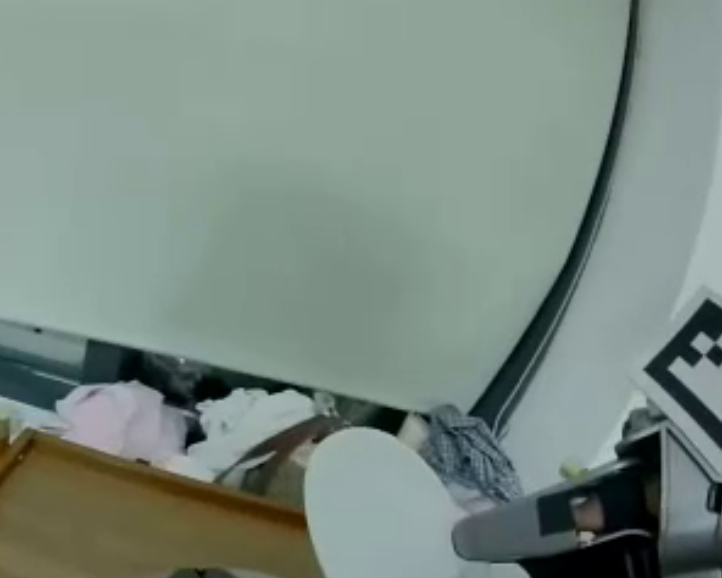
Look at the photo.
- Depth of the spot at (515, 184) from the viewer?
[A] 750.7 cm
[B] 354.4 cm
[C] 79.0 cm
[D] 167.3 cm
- [C] 79.0 cm
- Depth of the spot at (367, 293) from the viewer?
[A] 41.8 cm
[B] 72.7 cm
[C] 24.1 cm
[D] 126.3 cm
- [B] 72.7 cm
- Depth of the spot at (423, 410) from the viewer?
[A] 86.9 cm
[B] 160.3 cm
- [A] 86.9 cm
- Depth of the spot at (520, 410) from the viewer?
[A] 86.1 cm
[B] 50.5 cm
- [A] 86.1 cm
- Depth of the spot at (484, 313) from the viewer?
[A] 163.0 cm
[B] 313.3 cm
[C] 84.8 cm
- [C] 84.8 cm
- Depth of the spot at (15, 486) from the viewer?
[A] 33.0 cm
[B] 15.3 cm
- [B] 15.3 cm
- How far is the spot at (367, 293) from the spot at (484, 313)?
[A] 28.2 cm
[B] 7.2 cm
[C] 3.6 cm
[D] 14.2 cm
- [A] 28.2 cm
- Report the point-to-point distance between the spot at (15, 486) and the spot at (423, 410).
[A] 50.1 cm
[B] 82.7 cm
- [B] 82.7 cm
